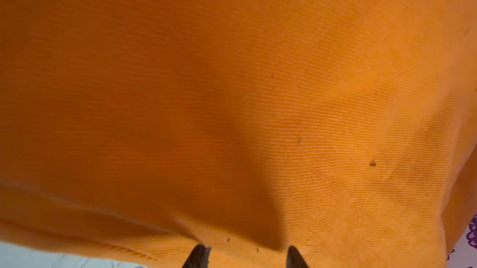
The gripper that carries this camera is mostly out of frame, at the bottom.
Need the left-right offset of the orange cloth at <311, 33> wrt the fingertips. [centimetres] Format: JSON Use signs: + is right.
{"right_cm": 2.0}
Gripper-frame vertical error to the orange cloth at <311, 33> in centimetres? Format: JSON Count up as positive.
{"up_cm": 8.1}
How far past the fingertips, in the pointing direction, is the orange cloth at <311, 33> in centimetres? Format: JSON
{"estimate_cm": 1.4}
